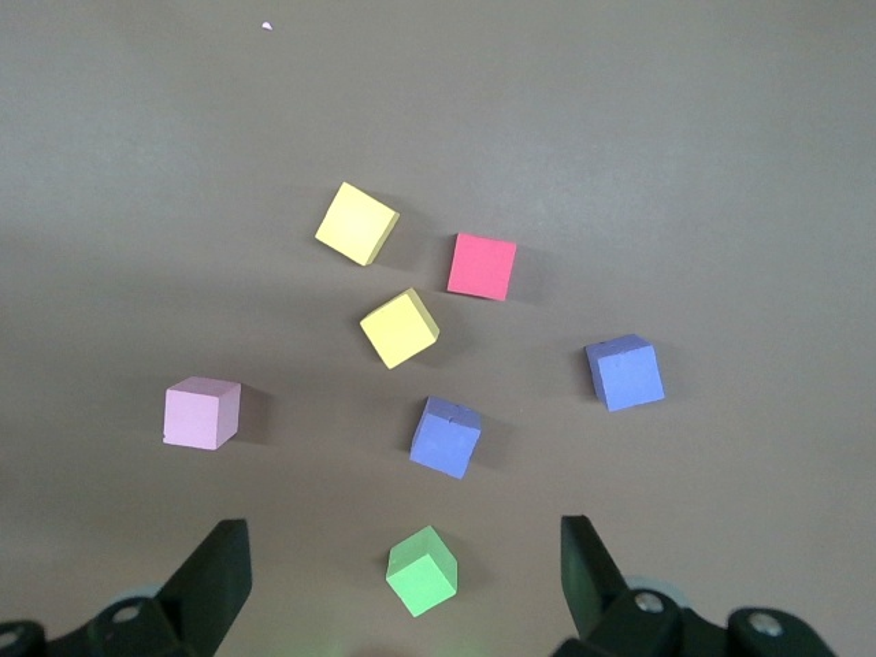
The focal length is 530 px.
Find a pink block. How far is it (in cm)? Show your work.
Location: (201, 407)
Edges: (166, 410), (237, 416)
Apparent size = √((237 - 166)² + (416 - 410)²) = 71 px
True size ≈ 7.4 cm
Depth = focal length × true size / apparent size = 530 × 7.4 / 71 = 55.2 cm
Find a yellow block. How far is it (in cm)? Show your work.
Location: (357, 225)
Edges: (329, 209), (384, 241)
Apparent size = √((384 - 329)² + (241 - 209)²) = 64 px
True size ≈ 6.4 cm
Depth = focal length × true size / apparent size = 530 × 6.4 / 64 = 53.0 cm
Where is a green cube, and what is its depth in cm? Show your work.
Location: (420, 574)
Edges: (403, 540), (440, 601)
Apparent size = √((440 - 403)² + (601 - 540)²) = 71 px
True size ≈ 8.2 cm
Depth = focal length × true size / apparent size = 530 × 8.2 / 71 = 61.2 cm
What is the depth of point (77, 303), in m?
0.621
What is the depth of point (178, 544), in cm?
67.1
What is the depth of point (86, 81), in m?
0.575
